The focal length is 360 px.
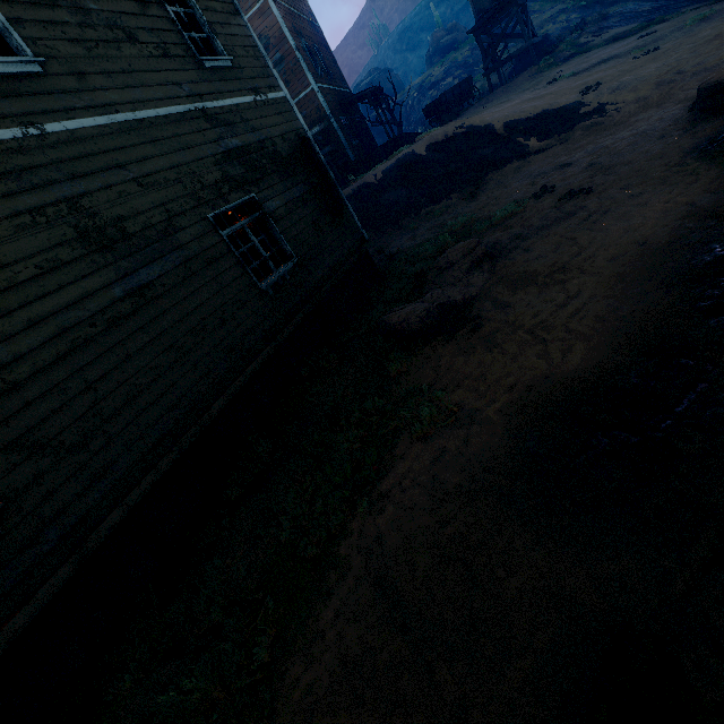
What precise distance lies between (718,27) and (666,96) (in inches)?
205

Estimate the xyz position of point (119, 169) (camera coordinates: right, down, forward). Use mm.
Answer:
(-3493, -2776, 5211)

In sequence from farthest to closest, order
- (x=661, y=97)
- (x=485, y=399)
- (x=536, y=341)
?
1. (x=661, y=97)
2. (x=536, y=341)
3. (x=485, y=399)

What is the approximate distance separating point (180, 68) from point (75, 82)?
7.08ft

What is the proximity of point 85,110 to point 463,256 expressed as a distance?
639 centimetres

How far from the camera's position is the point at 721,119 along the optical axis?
6652mm

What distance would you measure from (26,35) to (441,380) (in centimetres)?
692

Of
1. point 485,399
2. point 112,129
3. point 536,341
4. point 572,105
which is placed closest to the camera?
point 485,399

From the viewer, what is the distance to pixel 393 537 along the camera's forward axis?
3158mm

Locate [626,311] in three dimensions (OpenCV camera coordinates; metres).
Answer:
(2.83, -0.54, 3.88)

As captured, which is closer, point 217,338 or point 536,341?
point 536,341

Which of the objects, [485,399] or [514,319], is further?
[514,319]

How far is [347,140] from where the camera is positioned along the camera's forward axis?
20562 mm

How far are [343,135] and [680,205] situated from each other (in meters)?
19.2

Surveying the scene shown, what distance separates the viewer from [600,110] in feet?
36.1

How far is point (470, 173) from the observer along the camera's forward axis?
13312 mm

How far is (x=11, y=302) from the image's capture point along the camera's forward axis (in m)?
3.94

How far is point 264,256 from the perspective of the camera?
7137 millimetres

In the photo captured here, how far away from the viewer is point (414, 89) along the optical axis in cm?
3825

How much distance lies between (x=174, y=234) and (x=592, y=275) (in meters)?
6.11

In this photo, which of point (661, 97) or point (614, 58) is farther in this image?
point (614, 58)

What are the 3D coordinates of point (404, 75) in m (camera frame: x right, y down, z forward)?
(7.36, -49.76, 62.81)

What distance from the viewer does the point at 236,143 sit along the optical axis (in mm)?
7188
